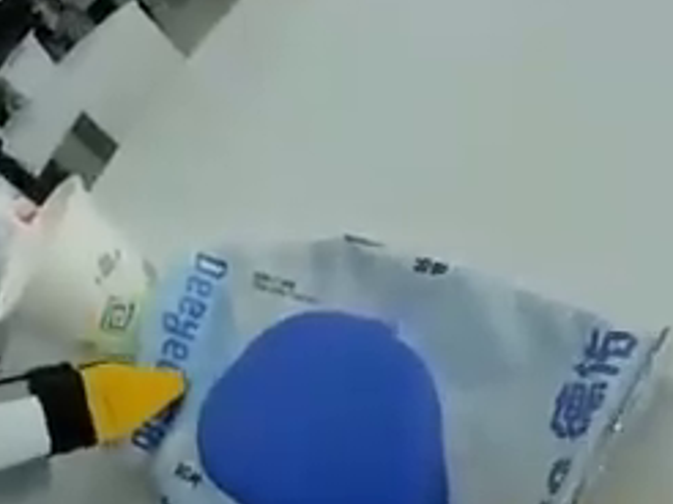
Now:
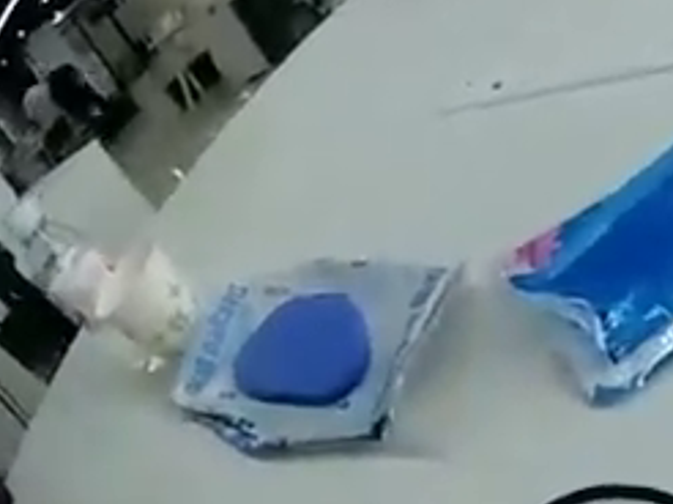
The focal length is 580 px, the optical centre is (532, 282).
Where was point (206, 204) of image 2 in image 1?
[212, 87]
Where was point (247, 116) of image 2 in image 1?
out of view
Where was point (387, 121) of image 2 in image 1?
out of view
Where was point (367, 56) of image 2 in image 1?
out of view
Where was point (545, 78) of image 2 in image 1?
out of view
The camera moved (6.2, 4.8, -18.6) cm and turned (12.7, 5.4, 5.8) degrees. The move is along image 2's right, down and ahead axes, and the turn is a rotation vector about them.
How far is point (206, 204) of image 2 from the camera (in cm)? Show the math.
In image 1: (212, 87)
Lens distortion: too large to triangulate
Depth ≈ 58.7 cm
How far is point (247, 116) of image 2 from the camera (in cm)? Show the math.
In image 1: out of view, so can't triangulate
Depth ≈ 74.5 cm
